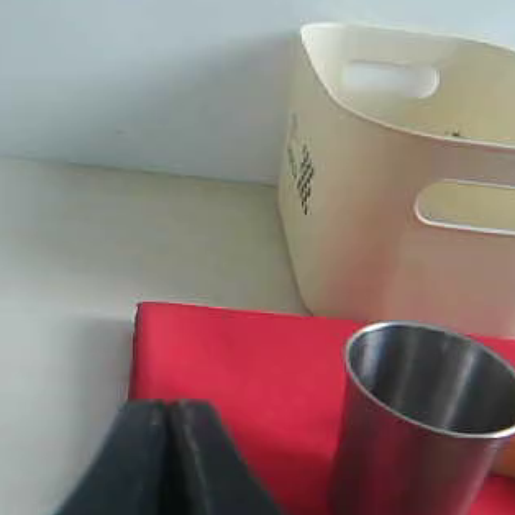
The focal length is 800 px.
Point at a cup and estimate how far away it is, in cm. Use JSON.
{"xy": [420, 438], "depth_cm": 31.2}
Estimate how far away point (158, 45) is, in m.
0.64
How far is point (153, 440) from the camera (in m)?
0.10
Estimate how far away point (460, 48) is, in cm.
63.1
